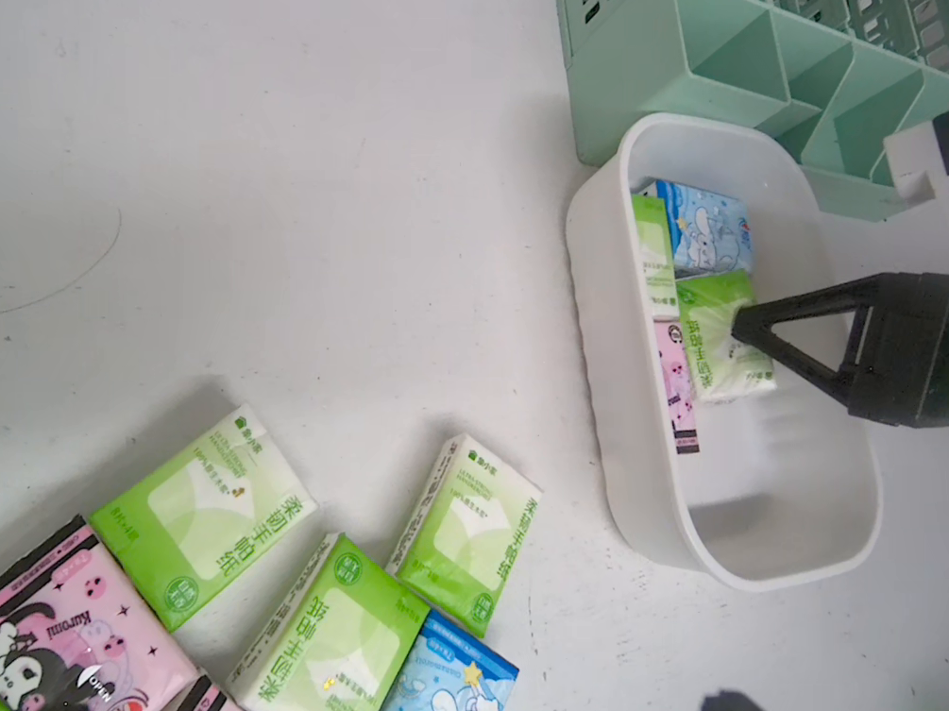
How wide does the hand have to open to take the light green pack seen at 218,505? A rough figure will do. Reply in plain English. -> The real width of the light green pack seen at 218,505 is roughly 0.05 m.
